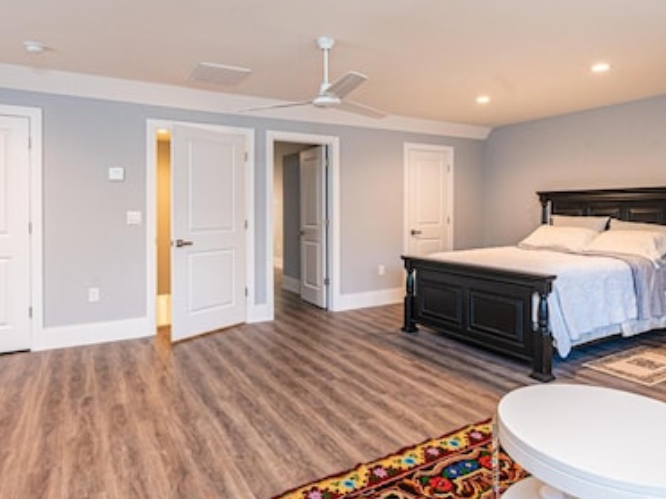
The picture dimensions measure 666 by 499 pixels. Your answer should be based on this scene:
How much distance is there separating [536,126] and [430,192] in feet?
5.30

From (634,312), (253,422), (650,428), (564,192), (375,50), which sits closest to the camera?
(650,428)

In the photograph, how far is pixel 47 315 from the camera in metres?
4.29

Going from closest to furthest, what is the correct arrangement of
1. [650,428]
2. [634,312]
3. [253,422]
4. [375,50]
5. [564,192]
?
1. [650,428]
2. [253,422]
3. [375,50]
4. [634,312]
5. [564,192]

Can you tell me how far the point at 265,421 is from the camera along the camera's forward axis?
2.82m

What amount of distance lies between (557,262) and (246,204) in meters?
3.08

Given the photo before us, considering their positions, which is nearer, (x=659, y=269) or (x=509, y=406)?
(x=509, y=406)

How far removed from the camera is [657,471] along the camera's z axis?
130cm

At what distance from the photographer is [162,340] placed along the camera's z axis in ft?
14.9

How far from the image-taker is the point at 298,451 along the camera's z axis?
8.06 feet

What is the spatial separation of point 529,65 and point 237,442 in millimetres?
3471

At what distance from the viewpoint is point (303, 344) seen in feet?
14.3

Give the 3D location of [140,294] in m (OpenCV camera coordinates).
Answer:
(-1.83, 0.41, 4.65)

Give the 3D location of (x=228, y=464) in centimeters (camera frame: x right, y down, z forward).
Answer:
(-49, 102, 236)

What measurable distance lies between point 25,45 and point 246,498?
3413mm

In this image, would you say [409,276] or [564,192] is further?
[564,192]

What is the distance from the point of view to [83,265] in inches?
173

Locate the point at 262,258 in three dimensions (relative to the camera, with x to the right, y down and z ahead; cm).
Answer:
(-76, 8, 520)

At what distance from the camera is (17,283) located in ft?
13.7

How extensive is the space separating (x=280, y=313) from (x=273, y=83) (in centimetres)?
262

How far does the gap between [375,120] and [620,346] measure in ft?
11.6

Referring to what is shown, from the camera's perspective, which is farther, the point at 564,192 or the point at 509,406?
the point at 564,192

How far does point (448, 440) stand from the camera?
2.49m
